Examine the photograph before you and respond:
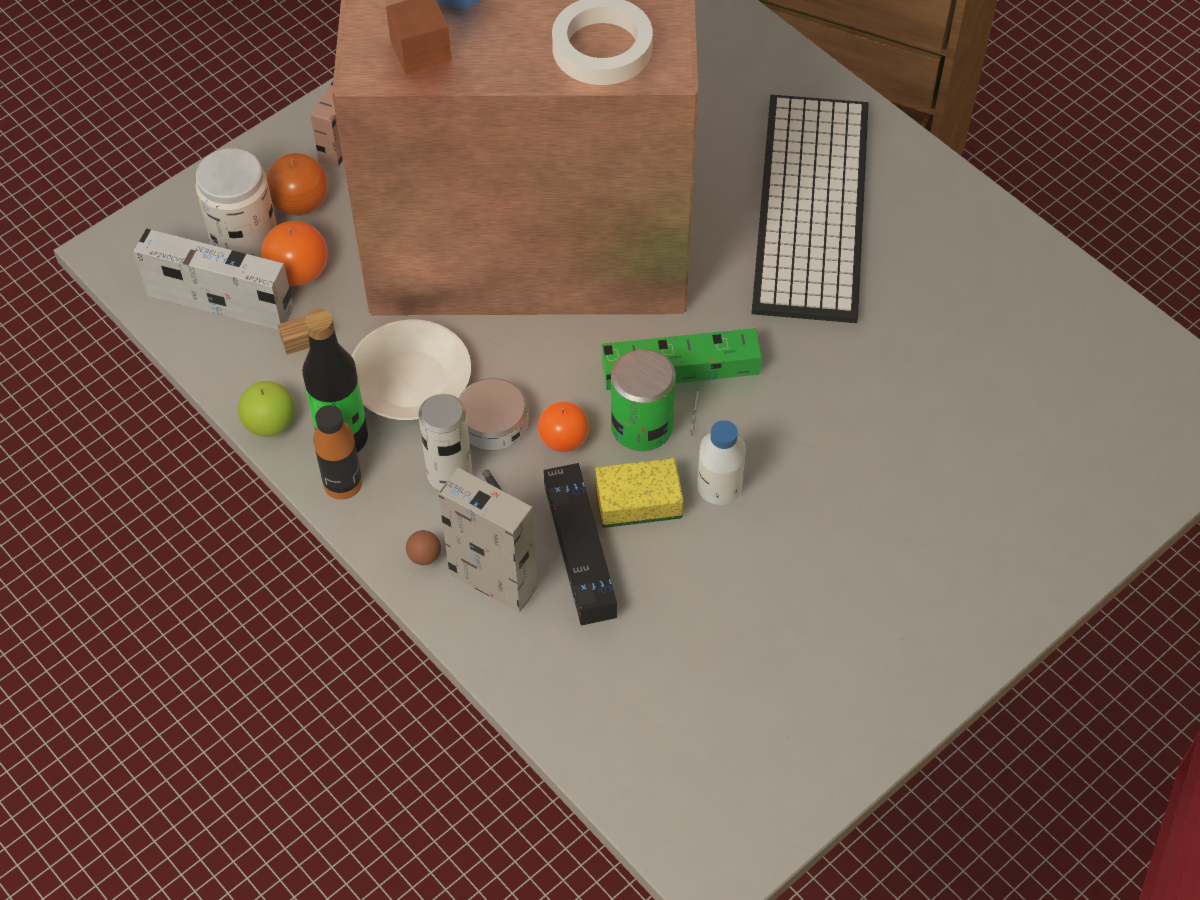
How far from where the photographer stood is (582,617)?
2.191 meters

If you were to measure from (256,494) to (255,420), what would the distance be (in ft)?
3.489

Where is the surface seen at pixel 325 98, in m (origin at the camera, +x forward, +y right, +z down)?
(2.522, -0.350, -0.448)

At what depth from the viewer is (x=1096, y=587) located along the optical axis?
7.322 feet

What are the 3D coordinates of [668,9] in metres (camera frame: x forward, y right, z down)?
(2.185, 0.076, -0.486)

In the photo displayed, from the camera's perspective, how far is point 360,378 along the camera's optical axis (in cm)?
237.2

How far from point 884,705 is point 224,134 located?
6.953 ft

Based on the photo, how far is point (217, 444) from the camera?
3.400 metres

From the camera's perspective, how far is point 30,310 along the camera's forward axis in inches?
140.07

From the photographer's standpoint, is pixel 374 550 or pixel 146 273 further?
pixel 146 273

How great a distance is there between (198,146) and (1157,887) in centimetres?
218.4

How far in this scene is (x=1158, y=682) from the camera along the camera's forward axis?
3.148 metres

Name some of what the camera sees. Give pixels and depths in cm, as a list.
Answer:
- keyboard (811, 210): 251.4 cm
- plate (409, 367): 239.5 cm

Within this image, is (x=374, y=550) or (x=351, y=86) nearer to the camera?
(x=351, y=86)

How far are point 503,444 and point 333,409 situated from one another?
22.5 centimetres

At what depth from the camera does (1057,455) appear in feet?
7.638

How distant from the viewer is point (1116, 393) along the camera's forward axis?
237.6cm

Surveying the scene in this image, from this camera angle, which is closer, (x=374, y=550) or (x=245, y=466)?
(x=374, y=550)
